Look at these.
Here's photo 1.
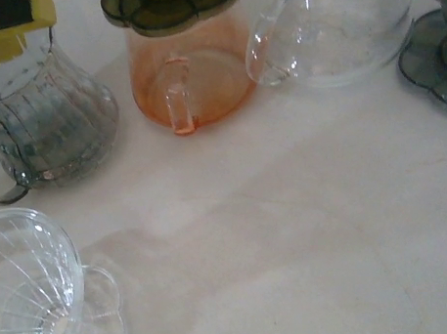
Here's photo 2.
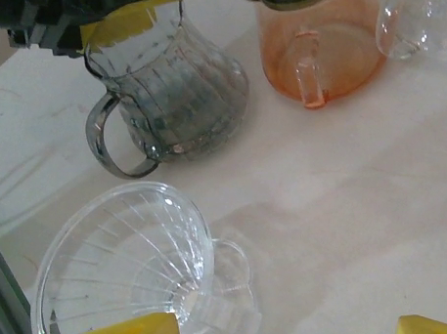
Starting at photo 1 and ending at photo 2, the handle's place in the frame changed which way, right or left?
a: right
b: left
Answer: a
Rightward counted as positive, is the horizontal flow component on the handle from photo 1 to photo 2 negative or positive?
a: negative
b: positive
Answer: b
